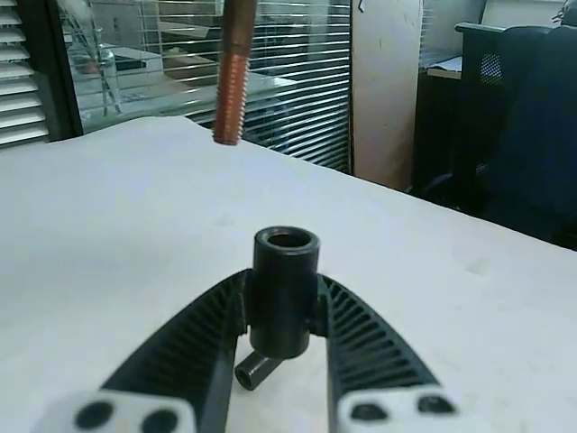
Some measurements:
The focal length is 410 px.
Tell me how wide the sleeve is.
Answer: 2.3 centimetres
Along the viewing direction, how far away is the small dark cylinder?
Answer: 26.1 centimetres
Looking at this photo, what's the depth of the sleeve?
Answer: 12.5 centimetres
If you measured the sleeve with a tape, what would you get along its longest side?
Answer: 4.3 centimetres
